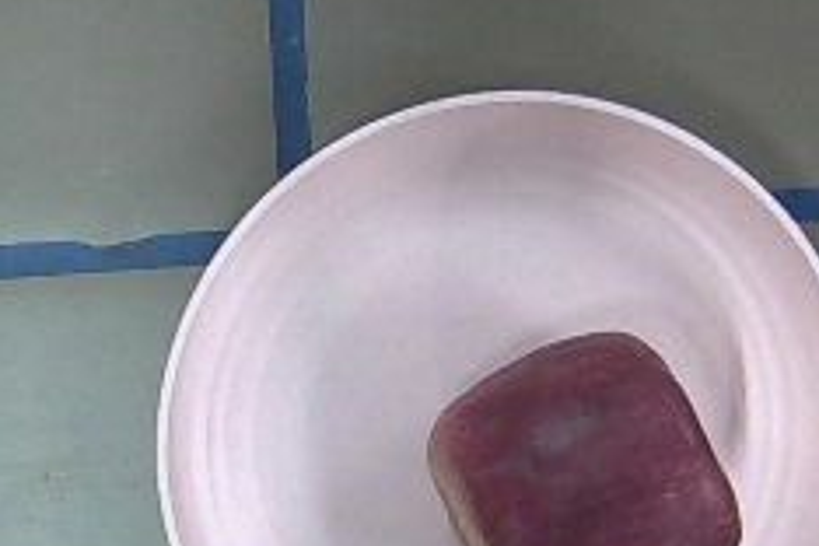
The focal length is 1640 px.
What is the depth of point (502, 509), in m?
0.407
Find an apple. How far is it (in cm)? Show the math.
Location: (582, 477)
Edges: (466, 545), (701, 428)
Apparent size = √((701 − 466)² + (545 − 428)²) = 263 px
Actual size ≈ 6.6 cm
Distance from the camera = focal length × actual size / apparent size = 1640 × 6.6 / 263 = 41.2 cm
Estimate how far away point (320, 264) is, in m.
0.461
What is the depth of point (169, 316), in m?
0.473
